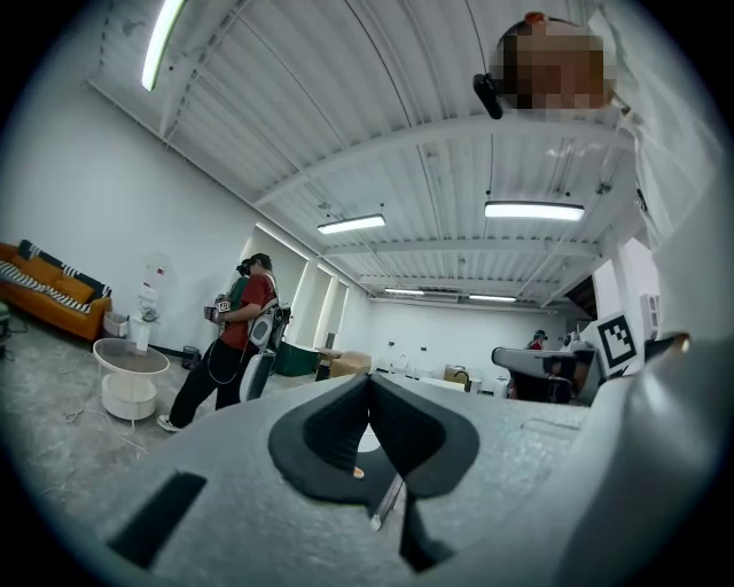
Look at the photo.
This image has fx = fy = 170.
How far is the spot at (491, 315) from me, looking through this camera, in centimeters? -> That's 416.0 centimeters.
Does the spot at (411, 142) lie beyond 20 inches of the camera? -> Yes.
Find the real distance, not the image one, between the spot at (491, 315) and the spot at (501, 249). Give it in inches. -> It's about 103.7 inches.
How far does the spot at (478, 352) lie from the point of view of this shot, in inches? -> Roughly 160.3 inches.
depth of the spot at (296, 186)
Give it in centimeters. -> 202.6 centimeters, roughly.
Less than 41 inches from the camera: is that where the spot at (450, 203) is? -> No.
